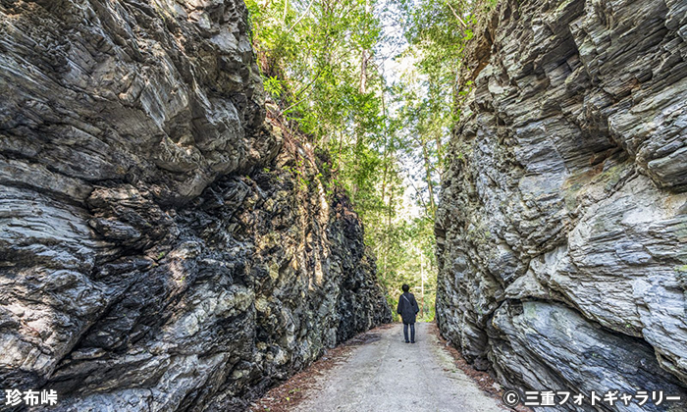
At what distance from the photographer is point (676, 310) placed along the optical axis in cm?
303

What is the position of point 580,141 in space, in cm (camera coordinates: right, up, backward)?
(466, 126, -511)

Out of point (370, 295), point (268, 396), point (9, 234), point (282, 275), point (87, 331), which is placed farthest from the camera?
point (370, 295)

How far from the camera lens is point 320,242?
37.3 feet

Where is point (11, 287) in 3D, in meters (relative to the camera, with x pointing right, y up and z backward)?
(-3.59, -0.89, -2.81)

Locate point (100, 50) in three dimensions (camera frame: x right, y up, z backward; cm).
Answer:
(-327, 209, -350)

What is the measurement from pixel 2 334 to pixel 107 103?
2.92 metres

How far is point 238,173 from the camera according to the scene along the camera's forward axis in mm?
6961

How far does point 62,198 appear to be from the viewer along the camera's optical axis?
137 inches

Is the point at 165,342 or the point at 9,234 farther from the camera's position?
the point at 165,342

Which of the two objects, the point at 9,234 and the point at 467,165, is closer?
the point at 9,234

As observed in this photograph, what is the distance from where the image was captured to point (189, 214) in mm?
5348

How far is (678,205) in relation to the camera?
333 cm

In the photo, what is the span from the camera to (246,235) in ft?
22.2

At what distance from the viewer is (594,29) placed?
4.35 m

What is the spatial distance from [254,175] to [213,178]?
1.94m

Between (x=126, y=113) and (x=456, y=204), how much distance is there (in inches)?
383

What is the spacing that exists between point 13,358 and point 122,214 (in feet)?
6.39

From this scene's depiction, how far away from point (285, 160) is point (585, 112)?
7.97 metres

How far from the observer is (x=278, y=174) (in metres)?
8.74

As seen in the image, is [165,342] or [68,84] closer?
[68,84]

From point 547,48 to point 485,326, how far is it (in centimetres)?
684

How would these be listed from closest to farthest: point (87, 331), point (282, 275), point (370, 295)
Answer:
point (87, 331) < point (282, 275) < point (370, 295)
